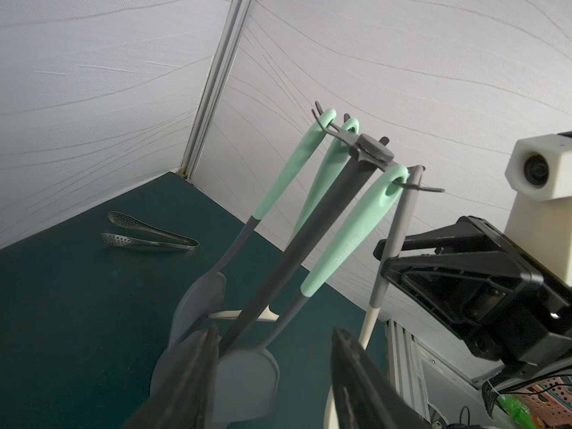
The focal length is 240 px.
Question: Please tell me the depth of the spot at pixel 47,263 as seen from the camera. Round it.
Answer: 14 inches

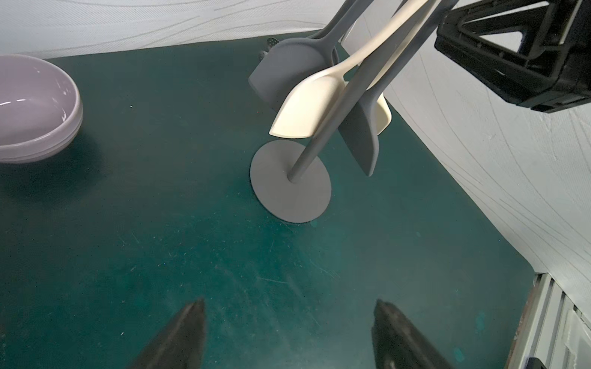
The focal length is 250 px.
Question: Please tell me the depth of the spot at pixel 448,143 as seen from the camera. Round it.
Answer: 24 inches

